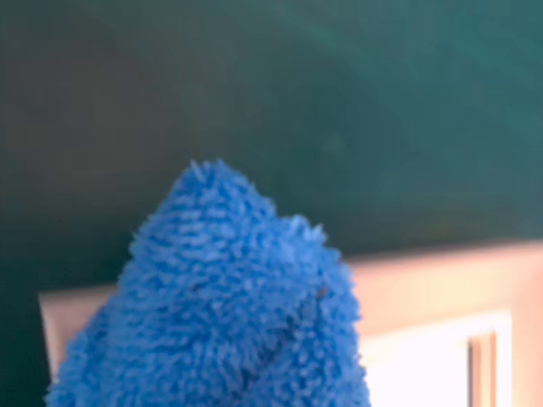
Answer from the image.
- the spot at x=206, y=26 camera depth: 4.6 inches
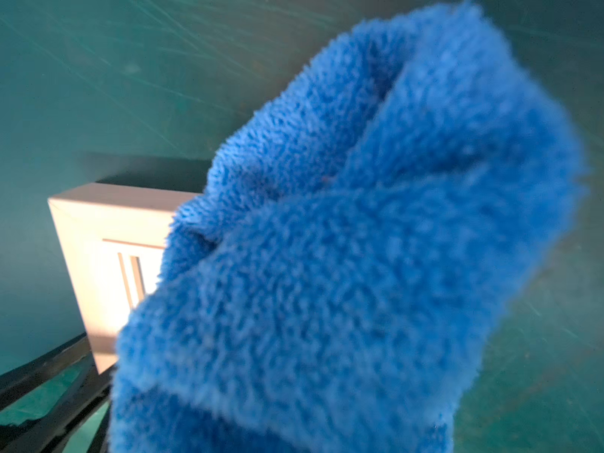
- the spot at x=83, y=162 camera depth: 4.2 inches
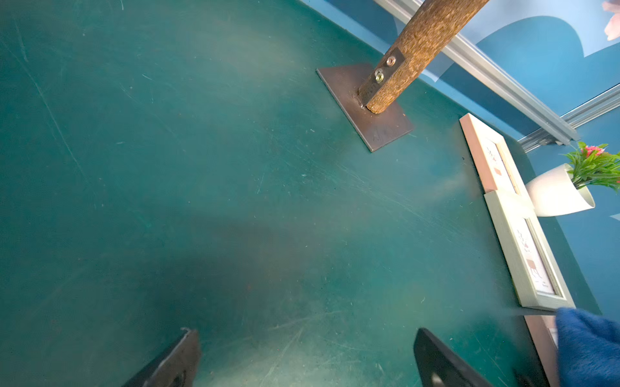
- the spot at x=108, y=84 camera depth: 6.9 inches
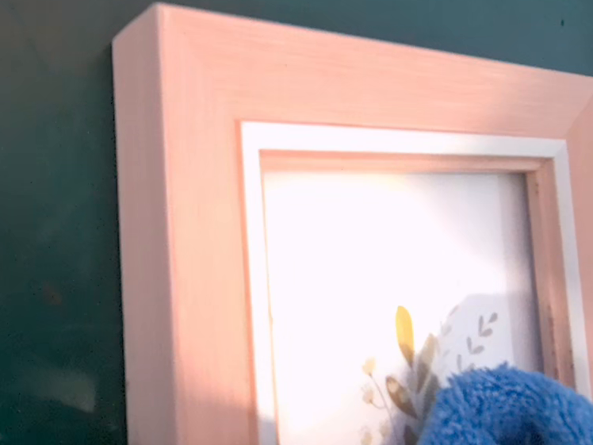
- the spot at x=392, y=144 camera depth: 4.5 inches
